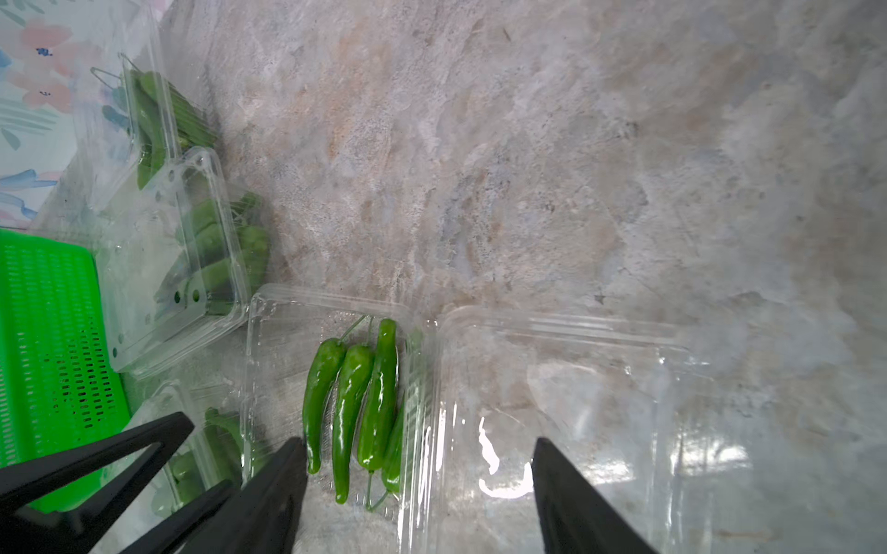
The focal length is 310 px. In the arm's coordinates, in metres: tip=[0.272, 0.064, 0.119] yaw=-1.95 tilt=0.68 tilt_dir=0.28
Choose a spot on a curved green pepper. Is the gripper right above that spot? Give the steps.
Curved green pepper: at (377, 424)
Going straight down, the gripper lands at: (504, 374)
Error right in the picture ~ -0.082 m
Error up in the picture ~ -0.036 m
Picture right, in the arm's axes = (cos(yaw), sin(yaw)) = (cos(-1.95), sin(-1.95)) = (-0.370, -0.929)
Picture up, in the arm's axes = (-sin(yaw), cos(yaw)) = (0.929, -0.370)
Move = error right * picture right + error up * picture up = -0.082 * (-0.370, -0.929) + (-0.036) * (0.929, -0.370) = (-0.003, 0.089) m
Goal = tip + move = (0.272, 0.064) + (-0.003, 0.089) = (0.269, 0.153) m
Distance to move = sqrt((-0.003)**2 + 0.089**2) = 0.089 m
Lined up (within 0.02 m)? 0.089 >= 0.02, so no
